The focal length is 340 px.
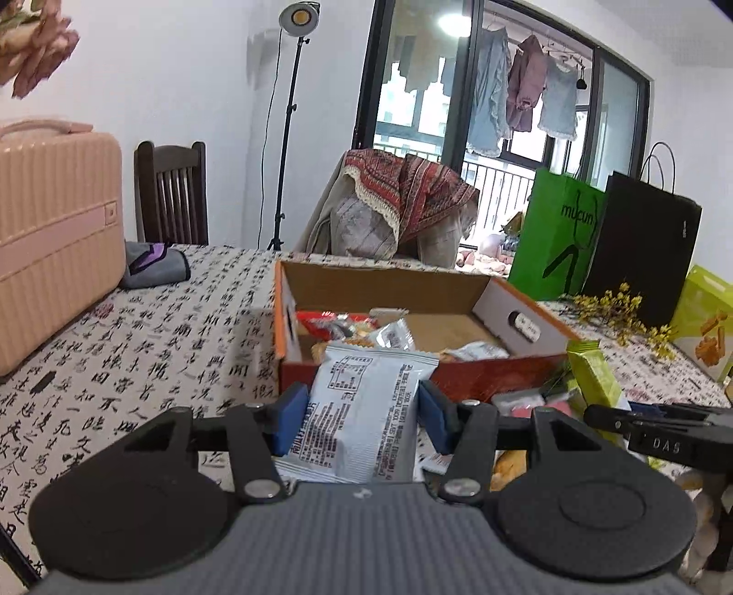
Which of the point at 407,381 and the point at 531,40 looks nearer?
the point at 407,381

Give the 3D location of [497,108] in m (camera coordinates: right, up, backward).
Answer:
(1.054, 1.545, -2.224)

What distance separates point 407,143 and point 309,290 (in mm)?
2697

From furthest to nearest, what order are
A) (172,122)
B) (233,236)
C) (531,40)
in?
(531,40), (233,236), (172,122)

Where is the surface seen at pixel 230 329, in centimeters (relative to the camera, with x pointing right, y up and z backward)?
(-16.1, -3.0, -39.2)

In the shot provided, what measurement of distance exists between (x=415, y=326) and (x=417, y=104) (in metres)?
2.741

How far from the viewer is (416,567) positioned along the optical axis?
0.040 meters

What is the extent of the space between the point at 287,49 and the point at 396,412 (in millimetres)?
1839

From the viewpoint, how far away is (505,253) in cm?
366.3

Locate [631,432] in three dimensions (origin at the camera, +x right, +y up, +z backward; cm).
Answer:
(18.0, -8.6, -16.5)

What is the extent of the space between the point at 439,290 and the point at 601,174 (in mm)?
3202

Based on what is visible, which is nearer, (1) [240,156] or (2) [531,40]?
(1) [240,156]

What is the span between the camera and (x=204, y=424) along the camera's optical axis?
0.091 metres

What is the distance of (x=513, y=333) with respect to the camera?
1.443ft

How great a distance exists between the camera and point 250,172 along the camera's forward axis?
5.534 ft

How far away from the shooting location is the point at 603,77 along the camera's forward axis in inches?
66.51

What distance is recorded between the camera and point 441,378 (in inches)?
10.56

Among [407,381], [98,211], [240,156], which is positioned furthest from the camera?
[240,156]

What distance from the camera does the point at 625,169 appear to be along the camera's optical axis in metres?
2.173

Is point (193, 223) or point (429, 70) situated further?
point (429, 70)

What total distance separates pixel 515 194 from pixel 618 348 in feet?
12.129

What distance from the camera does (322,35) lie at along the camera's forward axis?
1389 mm

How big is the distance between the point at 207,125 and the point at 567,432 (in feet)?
4.513
